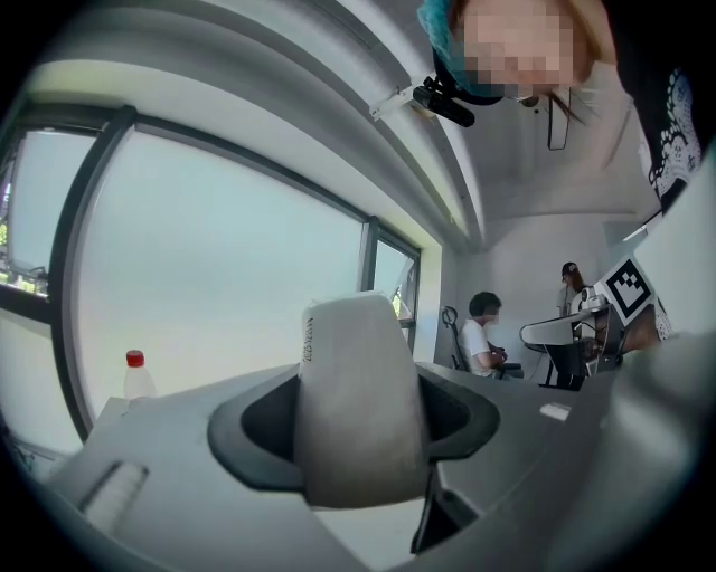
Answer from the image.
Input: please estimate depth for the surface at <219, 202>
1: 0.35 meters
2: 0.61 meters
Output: 2
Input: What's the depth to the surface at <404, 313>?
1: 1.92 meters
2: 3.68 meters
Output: 1
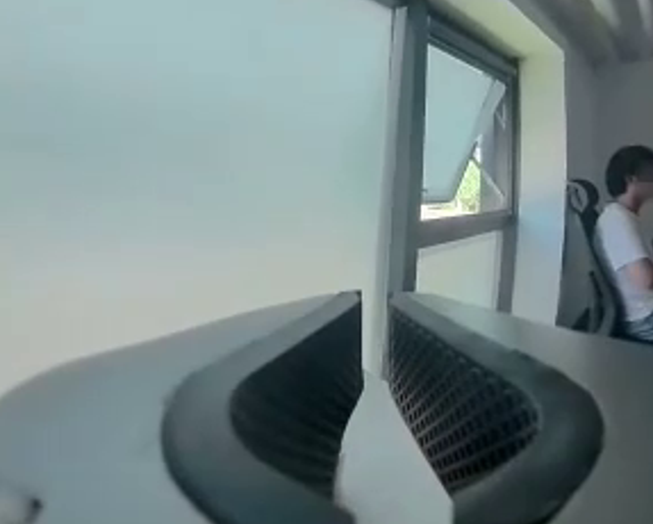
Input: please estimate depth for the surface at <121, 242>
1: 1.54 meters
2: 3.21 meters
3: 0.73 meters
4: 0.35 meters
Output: 3
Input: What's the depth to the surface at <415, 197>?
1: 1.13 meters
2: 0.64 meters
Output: 1
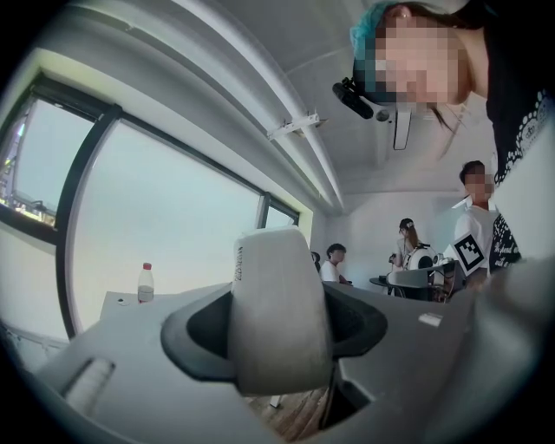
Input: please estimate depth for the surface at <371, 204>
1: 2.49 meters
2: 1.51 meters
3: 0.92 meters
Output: 1
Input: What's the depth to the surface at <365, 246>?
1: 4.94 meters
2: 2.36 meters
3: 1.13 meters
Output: 2
